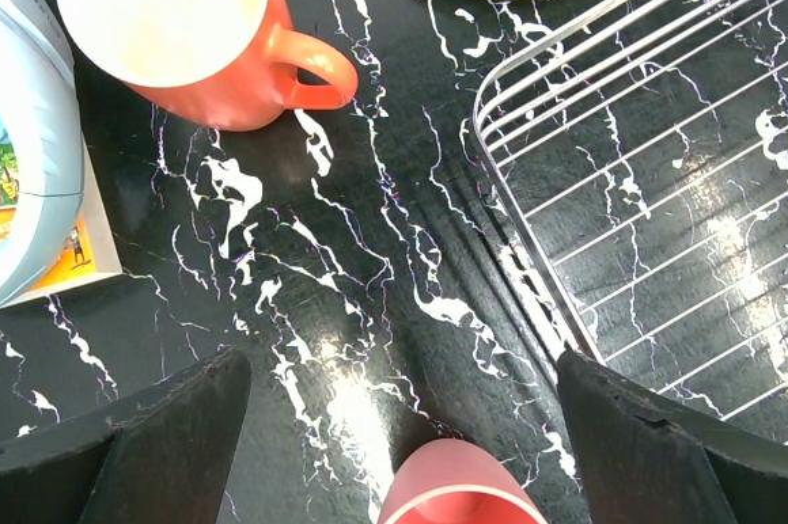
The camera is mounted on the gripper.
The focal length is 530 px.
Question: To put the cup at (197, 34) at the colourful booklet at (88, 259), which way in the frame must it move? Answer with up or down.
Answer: down

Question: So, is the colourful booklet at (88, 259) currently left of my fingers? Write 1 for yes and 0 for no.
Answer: 1

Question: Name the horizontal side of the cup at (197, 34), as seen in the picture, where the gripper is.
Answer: right

